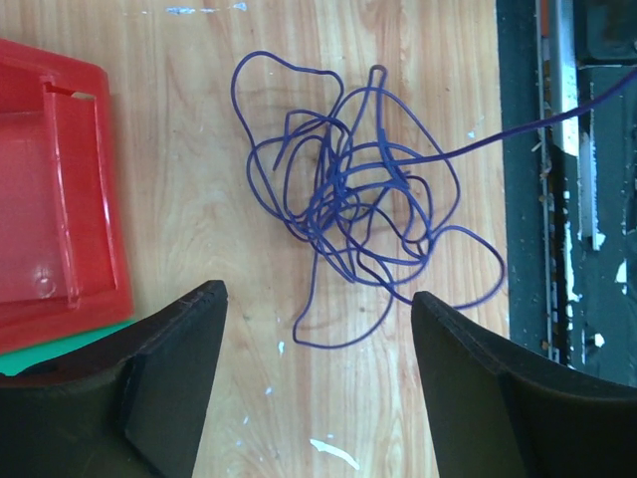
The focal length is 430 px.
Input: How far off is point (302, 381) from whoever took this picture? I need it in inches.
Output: 9.6 inches.
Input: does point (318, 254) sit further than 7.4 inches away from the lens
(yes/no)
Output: Yes.
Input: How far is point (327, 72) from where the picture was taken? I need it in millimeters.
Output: 239 millimeters.
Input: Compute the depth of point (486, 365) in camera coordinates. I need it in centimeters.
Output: 8.3 centimeters.
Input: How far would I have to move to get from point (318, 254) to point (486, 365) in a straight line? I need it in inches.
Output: 6.5 inches.
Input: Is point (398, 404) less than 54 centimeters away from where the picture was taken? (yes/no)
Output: Yes.
